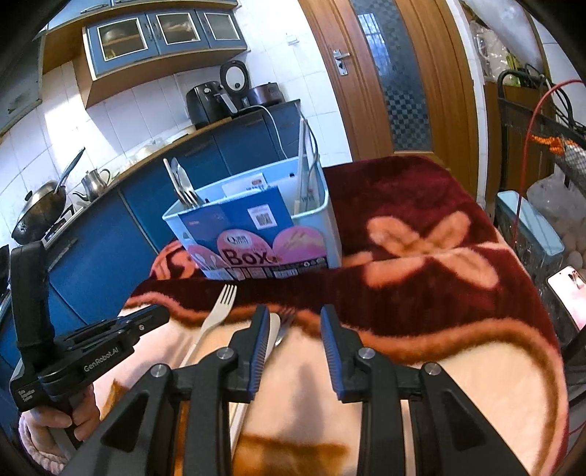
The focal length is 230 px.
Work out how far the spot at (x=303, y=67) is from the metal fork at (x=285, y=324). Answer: about 153 centimetres
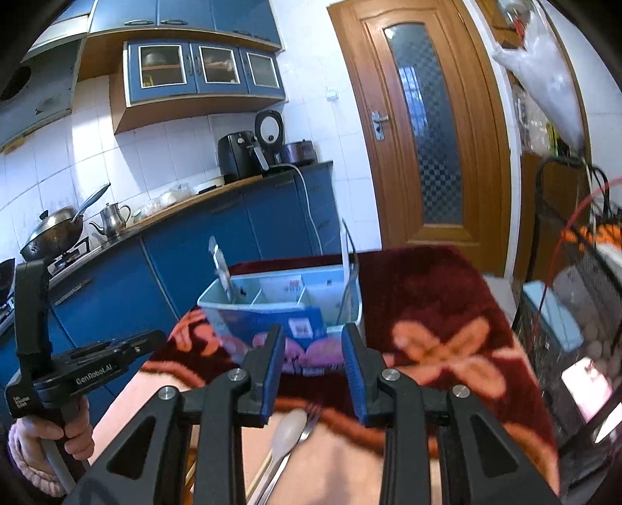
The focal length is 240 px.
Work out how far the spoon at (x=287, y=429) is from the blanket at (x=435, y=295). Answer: about 28 centimetres
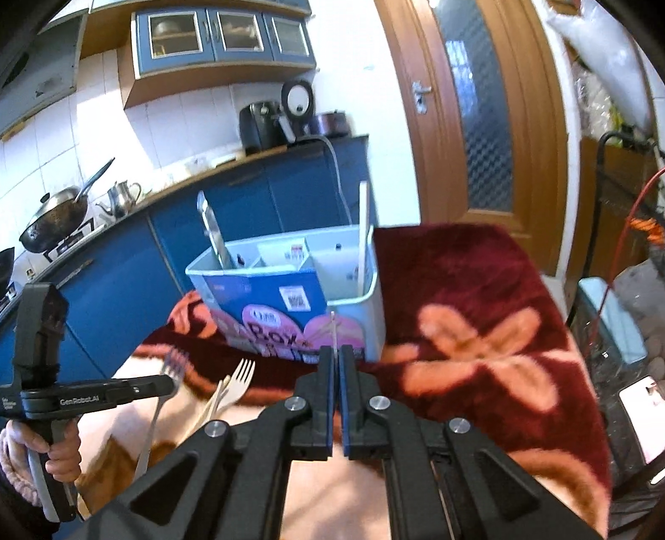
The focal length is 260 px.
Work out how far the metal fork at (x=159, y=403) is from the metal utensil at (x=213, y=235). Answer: about 19 centimetres
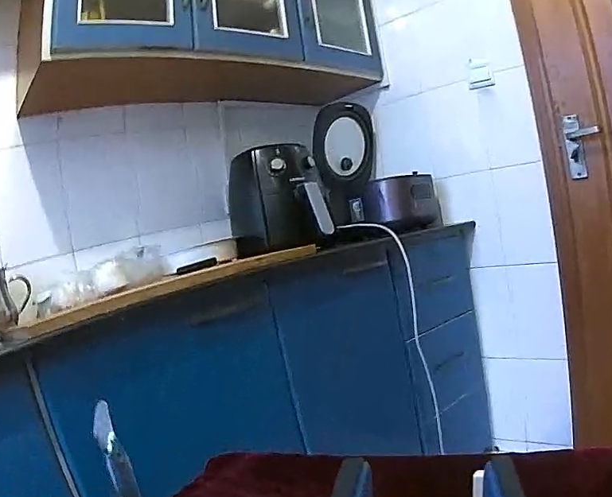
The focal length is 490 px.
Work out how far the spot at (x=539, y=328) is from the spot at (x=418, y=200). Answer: about 52 centimetres
